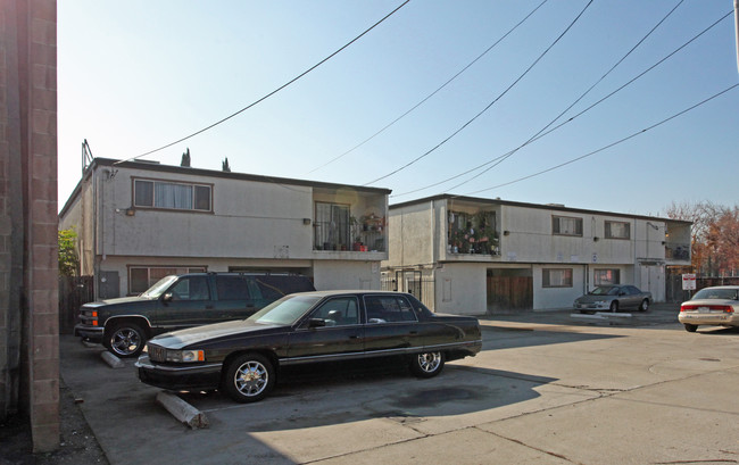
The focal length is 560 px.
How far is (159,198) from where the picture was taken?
17812mm

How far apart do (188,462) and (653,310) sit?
28803 millimetres

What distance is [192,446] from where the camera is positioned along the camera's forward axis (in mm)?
5762

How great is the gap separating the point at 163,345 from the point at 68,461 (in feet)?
7.02

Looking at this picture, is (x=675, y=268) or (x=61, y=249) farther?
(x=675, y=268)

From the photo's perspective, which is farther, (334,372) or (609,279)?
(609,279)

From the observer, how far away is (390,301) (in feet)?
29.9

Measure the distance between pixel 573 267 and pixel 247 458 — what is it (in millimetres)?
28865

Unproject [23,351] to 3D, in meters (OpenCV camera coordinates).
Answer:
(-4.26, 1.47, 6.93)

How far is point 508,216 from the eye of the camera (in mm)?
27703

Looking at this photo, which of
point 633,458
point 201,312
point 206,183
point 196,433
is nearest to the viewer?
point 633,458

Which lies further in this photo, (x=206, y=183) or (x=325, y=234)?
(x=325, y=234)

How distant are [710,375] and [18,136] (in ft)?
35.4

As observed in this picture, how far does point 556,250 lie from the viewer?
29.8 metres

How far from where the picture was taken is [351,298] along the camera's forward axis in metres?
8.77

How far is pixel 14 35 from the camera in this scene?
23.1 feet

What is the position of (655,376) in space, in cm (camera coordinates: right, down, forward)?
(467, 236, 921)

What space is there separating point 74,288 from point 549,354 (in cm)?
1367

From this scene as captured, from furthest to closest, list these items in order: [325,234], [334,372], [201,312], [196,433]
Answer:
[325,234], [201,312], [334,372], [196,433]

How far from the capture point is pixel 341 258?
2162cm

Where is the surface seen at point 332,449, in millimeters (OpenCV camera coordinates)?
(-363, 2131, 5535)

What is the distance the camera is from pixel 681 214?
59.2m

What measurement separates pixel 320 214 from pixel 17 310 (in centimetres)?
1615
